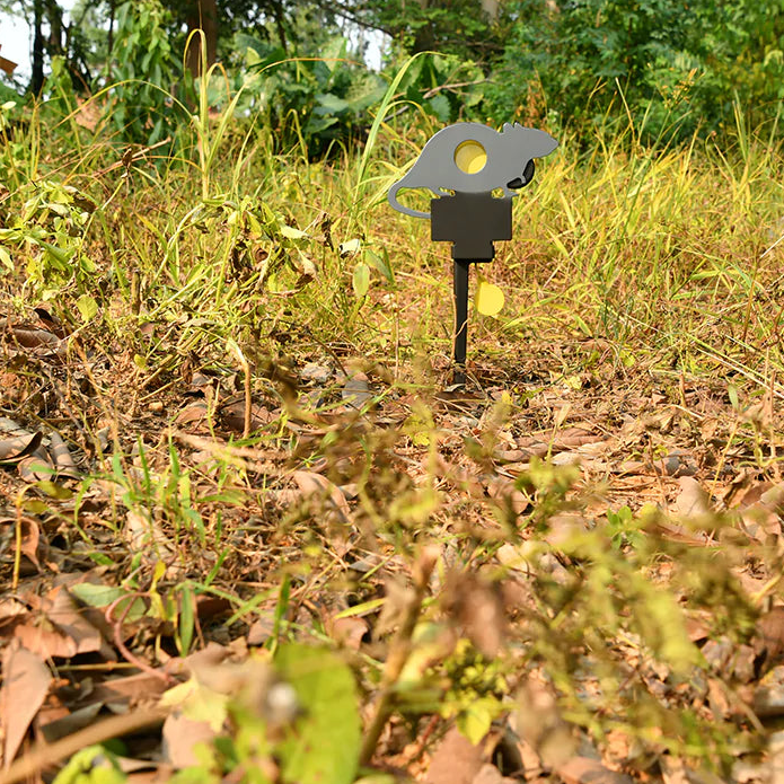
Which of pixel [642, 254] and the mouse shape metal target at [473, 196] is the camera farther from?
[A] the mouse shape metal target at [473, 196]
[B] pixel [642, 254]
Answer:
[B] pixel [642, 254]
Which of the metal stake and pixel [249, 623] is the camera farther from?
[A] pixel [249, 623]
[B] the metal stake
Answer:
[B] the metal stake
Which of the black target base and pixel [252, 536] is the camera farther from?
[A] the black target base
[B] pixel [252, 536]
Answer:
[A] the black target base
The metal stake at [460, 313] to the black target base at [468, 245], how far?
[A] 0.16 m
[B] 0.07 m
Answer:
[B] 0.07 m
